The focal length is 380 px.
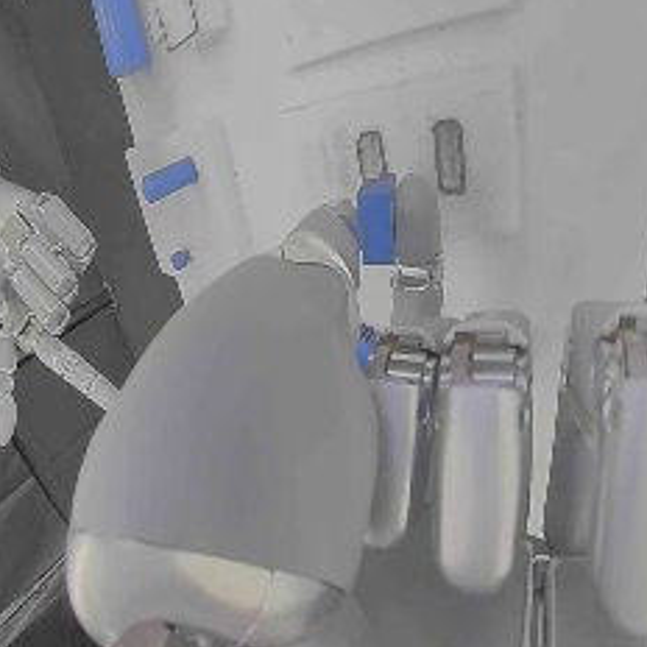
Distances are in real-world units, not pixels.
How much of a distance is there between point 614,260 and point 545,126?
4.8 cm

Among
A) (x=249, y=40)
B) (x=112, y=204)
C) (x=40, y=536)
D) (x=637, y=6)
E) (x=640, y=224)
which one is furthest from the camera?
(x=40, y=536)

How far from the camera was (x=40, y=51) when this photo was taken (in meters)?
0.446

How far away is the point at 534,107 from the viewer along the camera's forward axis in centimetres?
11.2

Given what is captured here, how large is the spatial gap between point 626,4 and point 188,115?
25.6 cm

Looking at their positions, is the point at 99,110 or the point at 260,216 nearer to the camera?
the point at 260,216

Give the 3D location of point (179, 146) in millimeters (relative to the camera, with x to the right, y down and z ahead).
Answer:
(-102, -98, 242)

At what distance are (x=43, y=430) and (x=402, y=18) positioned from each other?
47.68 inches

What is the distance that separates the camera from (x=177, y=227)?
29.4 cm

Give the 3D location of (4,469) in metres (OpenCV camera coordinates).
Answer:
(-0.887, 0.351, 0.821)

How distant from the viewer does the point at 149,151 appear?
0.276 metres

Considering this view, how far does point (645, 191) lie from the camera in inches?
3.85

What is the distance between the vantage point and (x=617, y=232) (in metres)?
0.110

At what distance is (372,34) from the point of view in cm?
13.0

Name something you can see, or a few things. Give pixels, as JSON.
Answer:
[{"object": "small blue peg", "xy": [380, 224]}]

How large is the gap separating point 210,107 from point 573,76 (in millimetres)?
207

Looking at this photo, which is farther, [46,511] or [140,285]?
[46,511]

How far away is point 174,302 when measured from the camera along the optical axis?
417 mm
